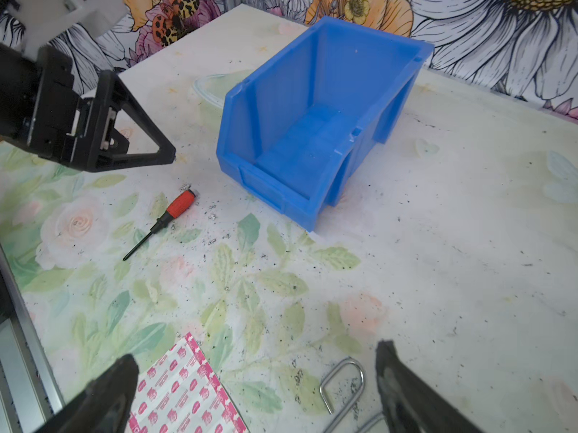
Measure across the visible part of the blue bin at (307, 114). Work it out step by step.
Physical span ≈ 25.0 cm
Edges: (248, 191), (374, 30)
Span in the image = √((374 − 248)² + (191 − 30)²) = 204 px
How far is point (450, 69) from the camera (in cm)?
45.1
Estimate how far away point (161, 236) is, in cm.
32.9
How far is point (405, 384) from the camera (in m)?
0.071
